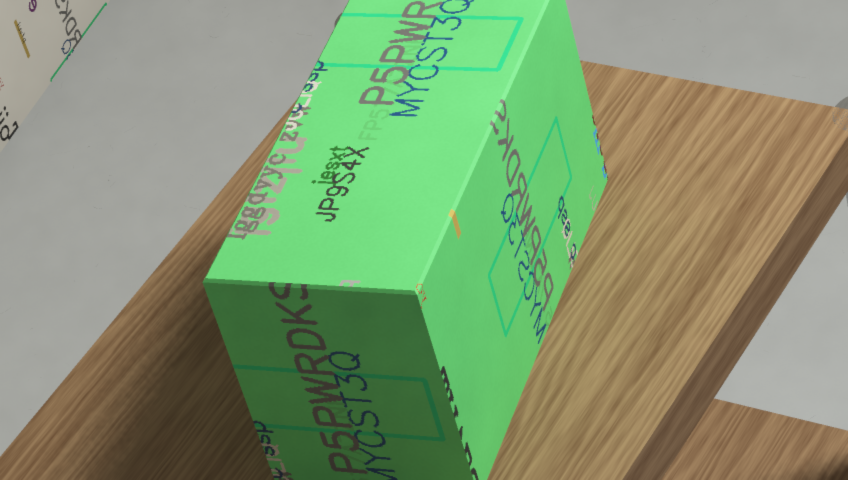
Not the pixel distance, the real one: how far is the surface at <205, 392> from the surface at <81, 4> in cm? Tell me briefly.
Approximately 119.1 cm.
What is the true 3D distance from the surface at <327, 5> to the surface at <118, 323> in cm? Tell me briefly.
Estimated: 111.8 cm.
Depth to the surface at <81, 4>, please. Answer in cm. Tell me briefly.
Roughly 203.3 cm from the viewpoint.
Distance of the surface at <118, 323> from the lens in cm? Answer in a sentence.
Its depth is about 90.2 cm.
How big is the depth gap between the surface at <327, 5> and the surface at <205, 392> in cm? Answer in a sentence.
It's 113.5 cm farther away.
Relative to the camera, is the surface at <231, 96> nearer than the surface at <544, 226>?
no
